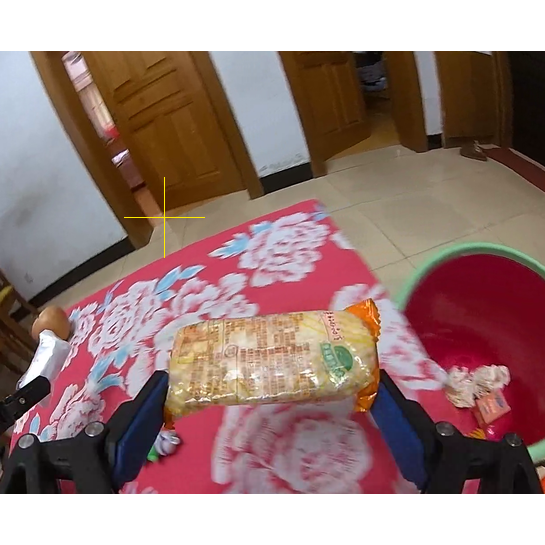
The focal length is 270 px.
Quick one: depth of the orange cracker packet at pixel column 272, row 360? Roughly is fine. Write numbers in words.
Ten centimetres.

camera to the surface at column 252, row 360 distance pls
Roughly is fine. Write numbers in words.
Ten centimetres.

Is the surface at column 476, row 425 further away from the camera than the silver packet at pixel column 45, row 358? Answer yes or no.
Yes.

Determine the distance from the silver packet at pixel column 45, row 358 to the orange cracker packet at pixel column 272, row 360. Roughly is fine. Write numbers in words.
Twenty-two centimetres.

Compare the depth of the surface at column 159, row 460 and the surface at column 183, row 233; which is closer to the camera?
The surface at column 159, row 460.

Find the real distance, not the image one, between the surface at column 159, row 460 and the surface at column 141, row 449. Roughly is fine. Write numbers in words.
Fourteen centimetres.

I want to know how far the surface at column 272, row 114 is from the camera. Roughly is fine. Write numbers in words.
One hundred forty-five centimetres.

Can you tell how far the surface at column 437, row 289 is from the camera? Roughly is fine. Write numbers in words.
Twenty-eight centimetres.

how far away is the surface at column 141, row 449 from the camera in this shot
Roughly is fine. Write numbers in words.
Seven centimetres.

